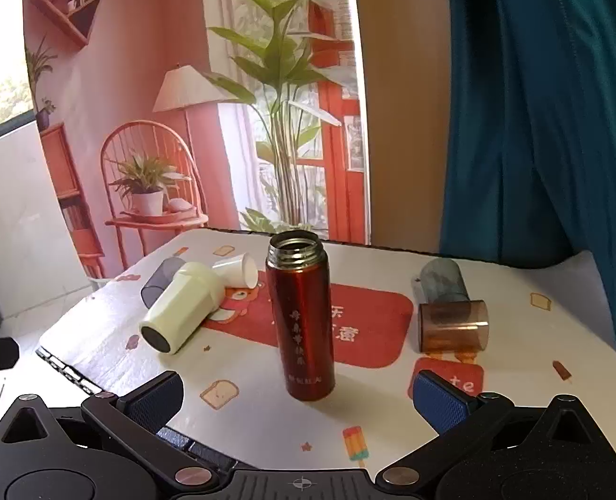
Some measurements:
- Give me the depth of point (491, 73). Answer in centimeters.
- Depth: 46.3 centimetres.
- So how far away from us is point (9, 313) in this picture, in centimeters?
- Somewhere near 155.1 centimetres.
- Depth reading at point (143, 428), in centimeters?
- I'd say 6.7 centimetres.
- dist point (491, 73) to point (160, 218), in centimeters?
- Looks like 105.5 centimetres.
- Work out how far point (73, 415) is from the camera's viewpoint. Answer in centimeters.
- Around 7.0 centimetres.
